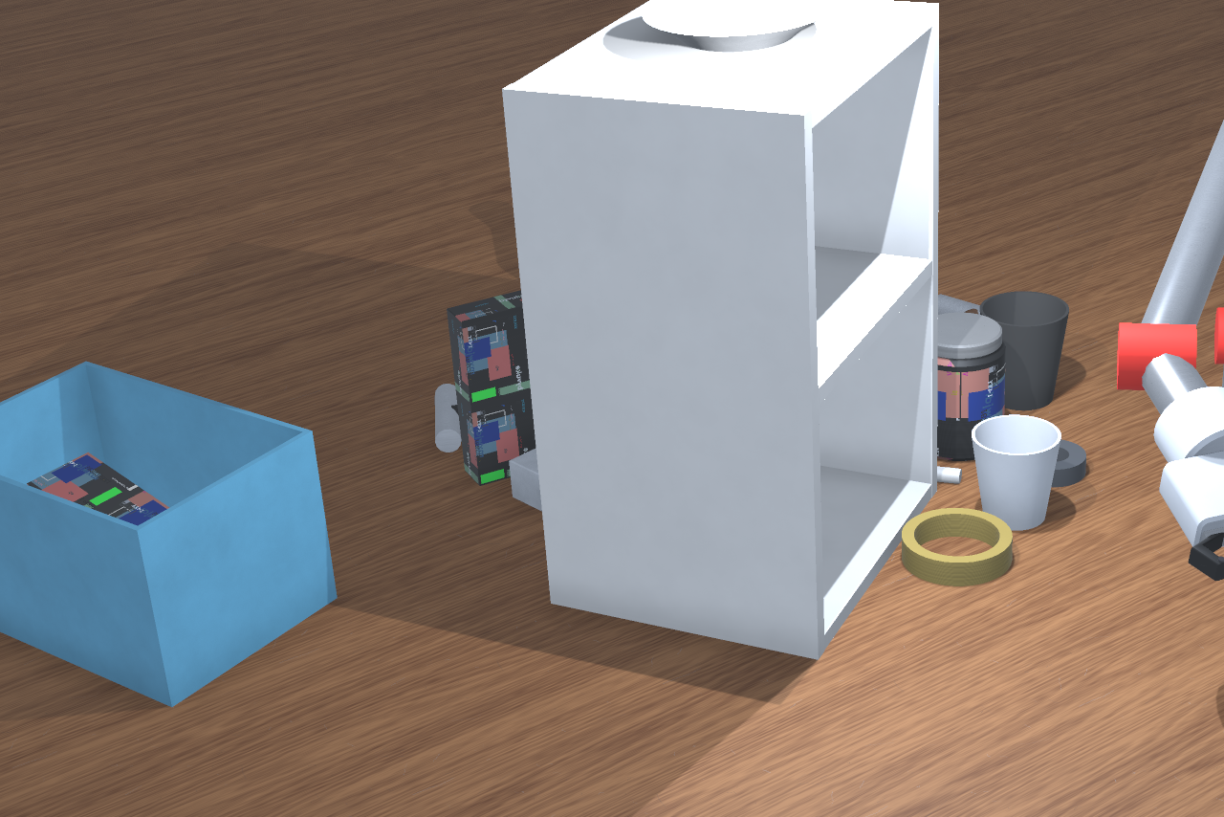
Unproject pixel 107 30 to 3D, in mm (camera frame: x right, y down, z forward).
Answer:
(-923, -692, 3675)

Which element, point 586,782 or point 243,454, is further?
point 243,454

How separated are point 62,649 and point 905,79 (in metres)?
0.884

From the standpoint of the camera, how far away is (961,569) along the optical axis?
5.766 ft

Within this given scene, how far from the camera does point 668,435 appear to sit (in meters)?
1.648

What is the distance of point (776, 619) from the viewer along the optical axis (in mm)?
1678

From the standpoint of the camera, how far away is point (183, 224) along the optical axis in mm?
2725

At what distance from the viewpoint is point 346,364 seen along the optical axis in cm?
227.5

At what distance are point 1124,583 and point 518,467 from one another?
0.576 metres

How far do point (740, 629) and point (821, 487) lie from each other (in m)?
0.256

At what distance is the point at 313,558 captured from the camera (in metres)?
1.781

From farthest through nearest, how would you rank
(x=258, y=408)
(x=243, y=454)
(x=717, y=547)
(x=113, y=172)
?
(x=113, y=172) > (x=258, y=408) > (x=243, y=454) > (x=717, y=547)

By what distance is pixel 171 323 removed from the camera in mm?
2417

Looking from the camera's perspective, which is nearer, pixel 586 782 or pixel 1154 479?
pixel 586 782

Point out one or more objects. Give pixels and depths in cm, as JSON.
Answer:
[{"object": "plate", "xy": [734, 21], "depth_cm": 169.2}]

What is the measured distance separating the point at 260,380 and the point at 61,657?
22.15 inches

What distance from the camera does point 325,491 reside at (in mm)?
2005

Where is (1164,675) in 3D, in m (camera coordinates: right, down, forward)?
(0.446, 0.216, 1.622)
